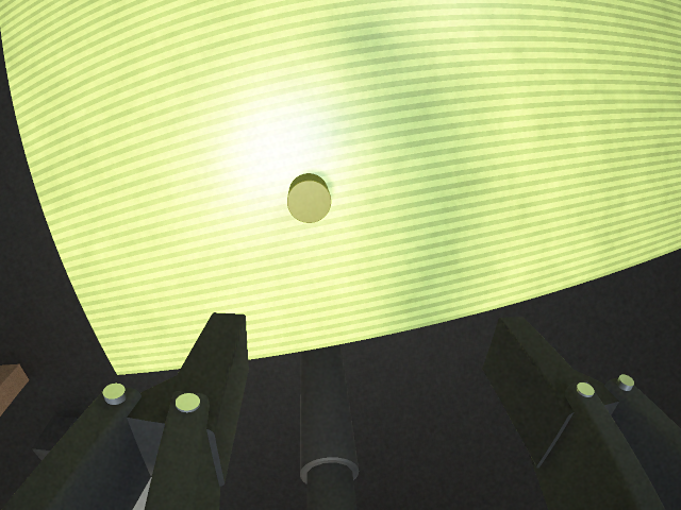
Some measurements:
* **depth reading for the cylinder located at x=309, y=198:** 31.7 cm
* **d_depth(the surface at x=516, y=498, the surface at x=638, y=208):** 137.7 cm
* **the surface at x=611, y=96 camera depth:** 33.9 cm
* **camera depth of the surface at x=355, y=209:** 36.4 cm
